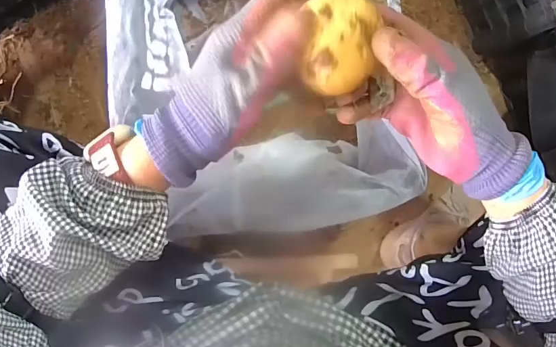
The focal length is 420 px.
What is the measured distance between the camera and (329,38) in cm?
22.7

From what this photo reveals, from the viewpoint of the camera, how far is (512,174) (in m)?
0.249

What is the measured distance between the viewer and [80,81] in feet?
2.357

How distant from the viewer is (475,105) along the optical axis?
9.67 inches

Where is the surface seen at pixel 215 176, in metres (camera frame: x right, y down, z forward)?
(-0.082, 0.005, 0.547)

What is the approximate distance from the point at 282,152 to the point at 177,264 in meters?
0.233

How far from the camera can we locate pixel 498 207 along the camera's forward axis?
26.8 cm

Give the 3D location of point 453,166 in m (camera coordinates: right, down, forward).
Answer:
(0.120, -0.002, 0.271)

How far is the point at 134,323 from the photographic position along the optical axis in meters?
0.396

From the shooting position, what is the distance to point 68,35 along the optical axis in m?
0.719

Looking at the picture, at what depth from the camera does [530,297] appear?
26.9 cm

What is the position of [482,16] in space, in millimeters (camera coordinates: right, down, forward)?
(374, -278, 657)

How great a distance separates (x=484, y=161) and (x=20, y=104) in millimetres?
854

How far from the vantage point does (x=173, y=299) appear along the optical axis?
0.432 meters
